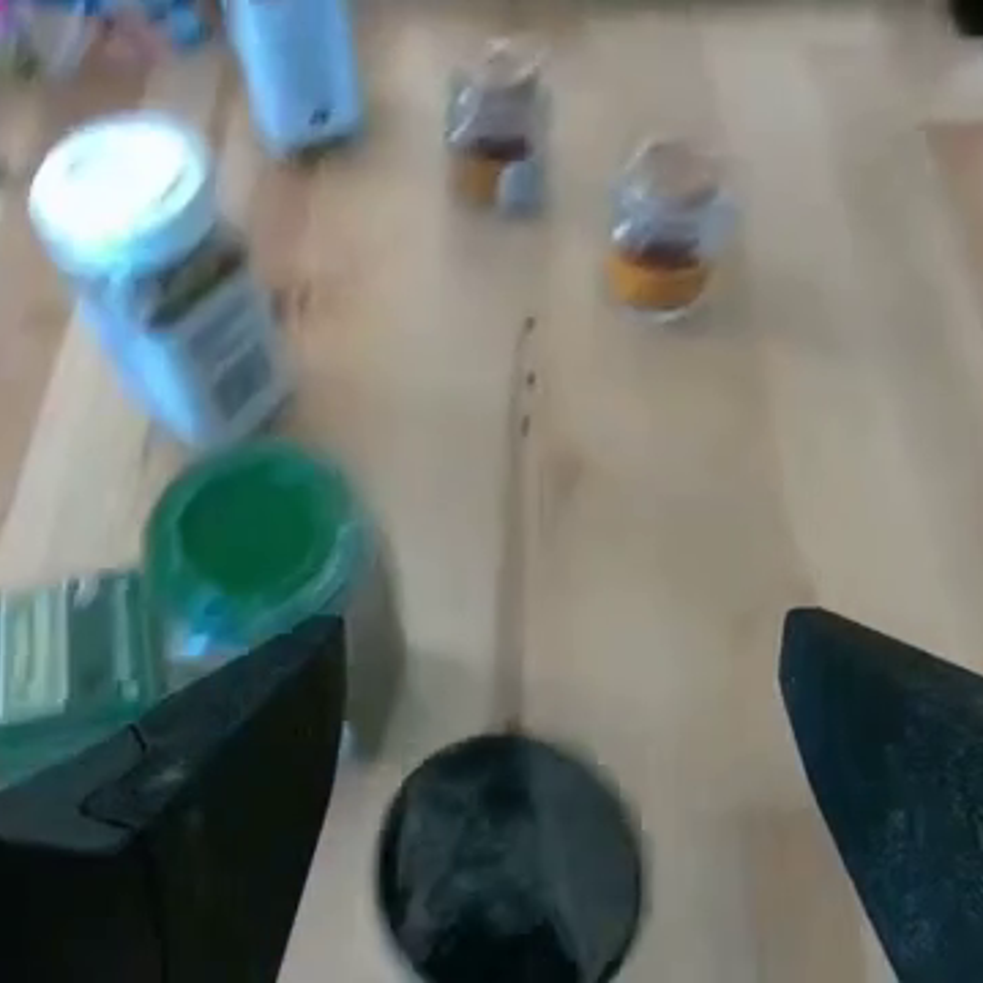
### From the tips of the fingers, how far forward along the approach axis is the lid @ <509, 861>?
1.5 centimeters

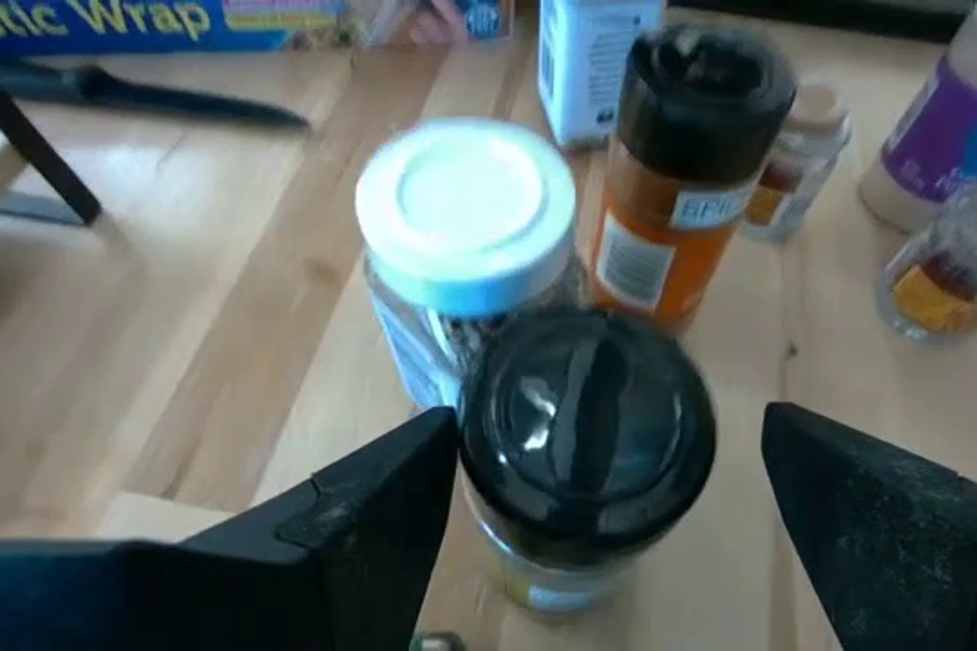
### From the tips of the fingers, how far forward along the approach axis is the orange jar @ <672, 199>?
6.9 centimeters

